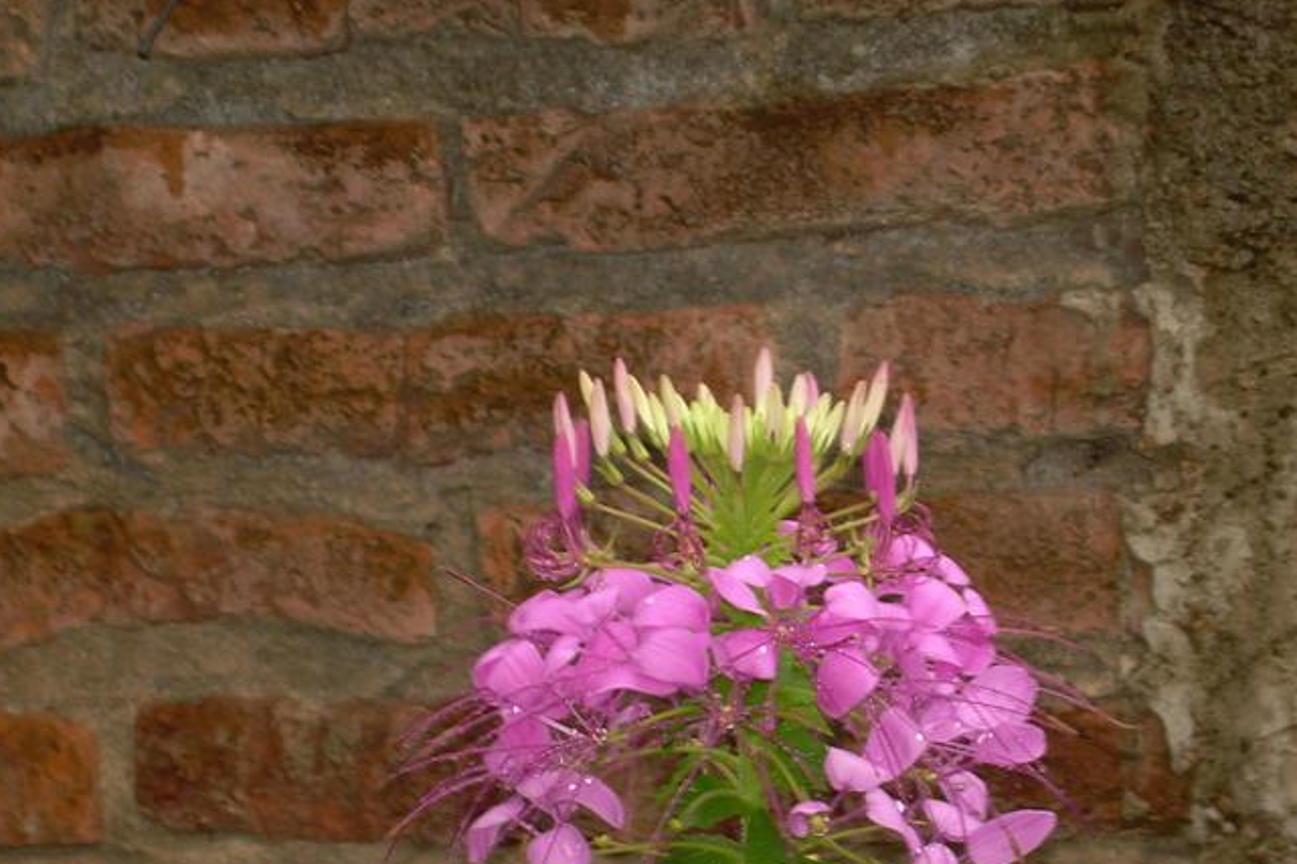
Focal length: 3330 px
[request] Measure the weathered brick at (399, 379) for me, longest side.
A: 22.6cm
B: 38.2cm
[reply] A
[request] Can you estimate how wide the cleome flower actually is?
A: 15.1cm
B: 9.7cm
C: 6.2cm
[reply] A
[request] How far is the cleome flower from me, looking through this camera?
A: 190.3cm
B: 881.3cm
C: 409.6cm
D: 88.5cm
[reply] D
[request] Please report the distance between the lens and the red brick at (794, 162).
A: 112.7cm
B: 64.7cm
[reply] A
